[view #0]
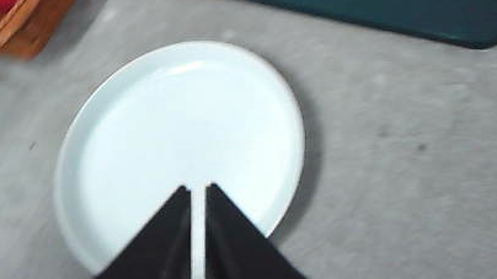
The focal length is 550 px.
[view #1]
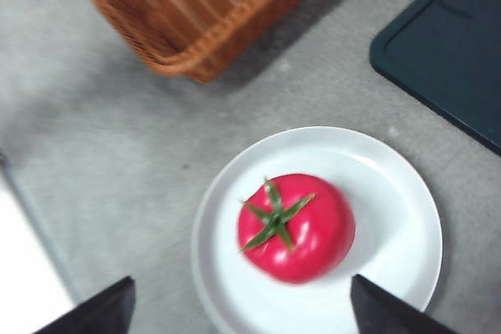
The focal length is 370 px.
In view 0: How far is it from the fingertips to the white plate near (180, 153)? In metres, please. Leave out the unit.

0.281

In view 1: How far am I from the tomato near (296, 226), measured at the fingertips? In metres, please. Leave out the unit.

0.125

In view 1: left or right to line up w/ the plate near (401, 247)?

right

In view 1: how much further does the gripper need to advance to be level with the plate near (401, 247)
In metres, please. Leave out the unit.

0.137

